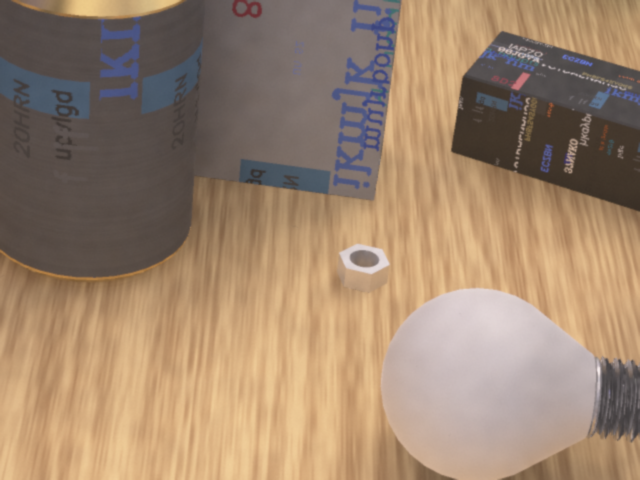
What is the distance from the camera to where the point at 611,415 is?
54.3cm

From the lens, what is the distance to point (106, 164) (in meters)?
0.59

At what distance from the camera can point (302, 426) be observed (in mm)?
573

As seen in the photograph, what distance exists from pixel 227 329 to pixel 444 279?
0.09 metres

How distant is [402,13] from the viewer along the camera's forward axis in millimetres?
812

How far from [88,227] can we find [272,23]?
4.04 inches

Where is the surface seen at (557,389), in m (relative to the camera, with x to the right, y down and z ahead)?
(0.070, 0.044, 0.531)

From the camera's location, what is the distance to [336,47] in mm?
648

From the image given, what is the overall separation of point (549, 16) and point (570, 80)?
0.422 ft

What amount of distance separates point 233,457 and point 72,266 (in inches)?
3.95

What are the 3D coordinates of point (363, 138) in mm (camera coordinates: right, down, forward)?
(16, -38, 668)

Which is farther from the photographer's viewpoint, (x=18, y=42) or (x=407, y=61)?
(x=407, y=61)

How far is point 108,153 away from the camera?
0.59m

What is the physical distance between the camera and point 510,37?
72.5 cm

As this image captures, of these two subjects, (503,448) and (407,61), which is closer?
(503,448)

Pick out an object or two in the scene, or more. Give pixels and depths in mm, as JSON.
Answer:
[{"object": "nut", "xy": [363, 268], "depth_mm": 632}]

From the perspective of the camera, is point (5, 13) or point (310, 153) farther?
point (310, 153)

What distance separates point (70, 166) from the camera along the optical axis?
593 mm
